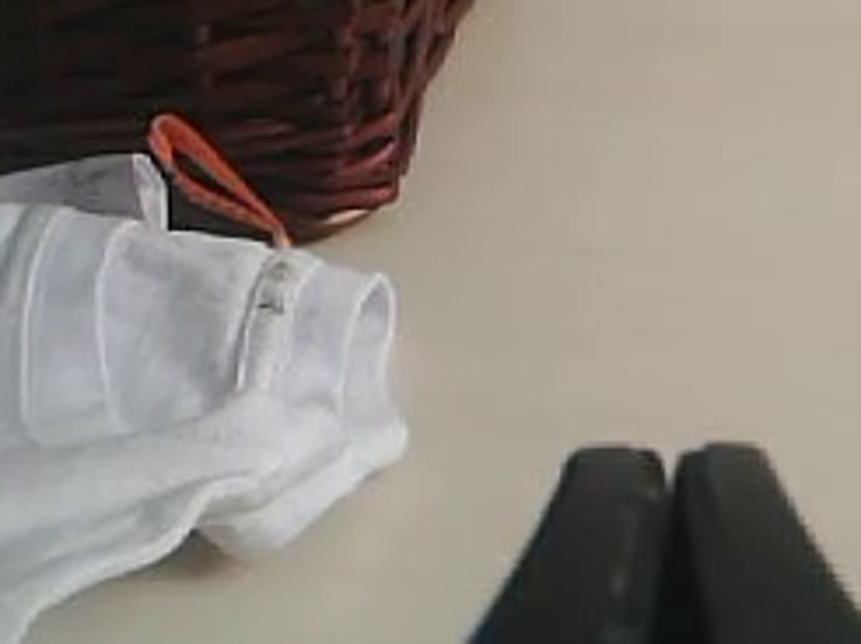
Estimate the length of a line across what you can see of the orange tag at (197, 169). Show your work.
True size ≈ 4.0 cm
Opposite edges: (152, 124), (258, 230)
Size in pixels = √((258 − 152)² + (230 − 124)²) = 150 px
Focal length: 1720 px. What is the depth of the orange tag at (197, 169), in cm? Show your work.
Depth = focal length × true size ÷ size in pixels = 1720 × 4.0 ÷ 150 = 45.9 cm
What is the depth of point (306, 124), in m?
0.489
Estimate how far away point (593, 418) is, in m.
0.416
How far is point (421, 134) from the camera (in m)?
0.522
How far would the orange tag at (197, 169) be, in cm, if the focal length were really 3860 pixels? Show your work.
Depth = focal length × true size ÷ size in pixels = 3860 × 4.0 ÷ 150 = 102.9 cm
